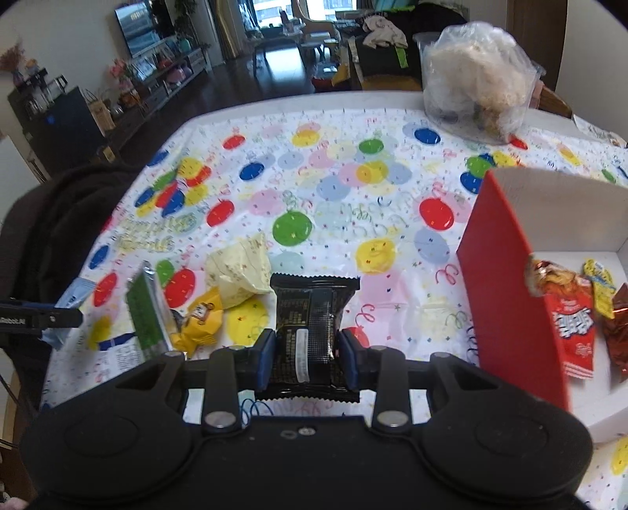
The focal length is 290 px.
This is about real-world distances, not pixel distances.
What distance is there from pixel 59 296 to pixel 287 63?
11.988 feet

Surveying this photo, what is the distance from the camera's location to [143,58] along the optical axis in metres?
2.388

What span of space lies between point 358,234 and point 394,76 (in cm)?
181.6

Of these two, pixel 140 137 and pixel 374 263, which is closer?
pixel 374 263

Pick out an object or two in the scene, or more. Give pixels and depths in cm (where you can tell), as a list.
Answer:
- black snack packet [310, 326]: 13.6 cm
- red snack bag [569, 314]
- balloon-print birthday cloth [334, 188]: 35.6 cm
- pale cream packet [240, 271]: 24.7 cm
- red box [506, 283]: 17.1 cm
- green packet [145, 314]: 24.4 cm

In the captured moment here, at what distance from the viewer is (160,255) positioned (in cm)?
33.6

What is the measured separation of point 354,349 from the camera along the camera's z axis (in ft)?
0.355

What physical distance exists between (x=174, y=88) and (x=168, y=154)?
3.242 metres

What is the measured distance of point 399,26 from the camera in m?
1.307

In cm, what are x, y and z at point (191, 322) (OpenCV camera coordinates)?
(-10.2, 4.8, 23.7)

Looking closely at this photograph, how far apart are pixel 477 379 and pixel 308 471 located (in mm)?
58

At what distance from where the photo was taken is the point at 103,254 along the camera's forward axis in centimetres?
35.9

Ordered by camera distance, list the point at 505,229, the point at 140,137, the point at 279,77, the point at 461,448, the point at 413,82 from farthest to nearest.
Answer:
the point at 279,77
the point at 140,137
the point at 413,82
the point at 505,229
the point at 461,448

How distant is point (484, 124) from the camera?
37.4 centimetres

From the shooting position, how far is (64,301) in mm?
210

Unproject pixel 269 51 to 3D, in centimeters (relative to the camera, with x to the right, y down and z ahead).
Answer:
(-57.8, -312.7, 337.4)

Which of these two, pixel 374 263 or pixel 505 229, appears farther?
pixel 374 263

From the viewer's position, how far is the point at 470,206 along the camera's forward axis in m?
0.312
